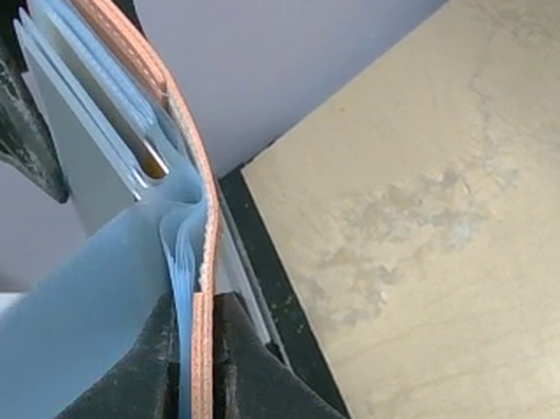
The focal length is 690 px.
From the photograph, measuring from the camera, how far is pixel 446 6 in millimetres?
700

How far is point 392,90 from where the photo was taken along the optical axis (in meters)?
0.686

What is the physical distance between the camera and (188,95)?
2.371ft

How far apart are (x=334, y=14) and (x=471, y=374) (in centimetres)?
38.2

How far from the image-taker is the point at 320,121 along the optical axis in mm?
725

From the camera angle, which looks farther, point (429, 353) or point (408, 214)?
point (408, 214)

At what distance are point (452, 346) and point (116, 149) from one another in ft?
1.396

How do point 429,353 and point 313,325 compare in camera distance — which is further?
point 313,325

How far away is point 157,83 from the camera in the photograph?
0.420 feet

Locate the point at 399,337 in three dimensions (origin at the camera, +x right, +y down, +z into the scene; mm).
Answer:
(92, 100, 548)

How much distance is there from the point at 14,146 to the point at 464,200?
0.439m

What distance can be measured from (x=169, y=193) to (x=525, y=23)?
57.6 centimetres

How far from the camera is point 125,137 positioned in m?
0.139

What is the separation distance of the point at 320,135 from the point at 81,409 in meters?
0.643

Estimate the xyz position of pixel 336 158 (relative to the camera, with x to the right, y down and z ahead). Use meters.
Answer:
(0.053, -0.049, 0.684)

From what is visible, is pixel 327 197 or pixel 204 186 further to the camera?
pixel 327 197

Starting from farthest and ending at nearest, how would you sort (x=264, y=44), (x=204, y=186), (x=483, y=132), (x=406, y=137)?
1. (x=264, y=44)
2. (x=406, y=137)
3. (x=483, y=132)
4. (x=204, y=186)

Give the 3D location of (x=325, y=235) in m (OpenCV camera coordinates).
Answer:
(0.040, 0.025, 0.645)

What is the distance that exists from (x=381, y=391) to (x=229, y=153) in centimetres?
35.4

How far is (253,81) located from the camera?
0.733 meters

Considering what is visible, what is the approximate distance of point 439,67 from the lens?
0.665 m

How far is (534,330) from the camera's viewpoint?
1.614ft

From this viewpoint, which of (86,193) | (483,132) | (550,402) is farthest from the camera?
(483,132)
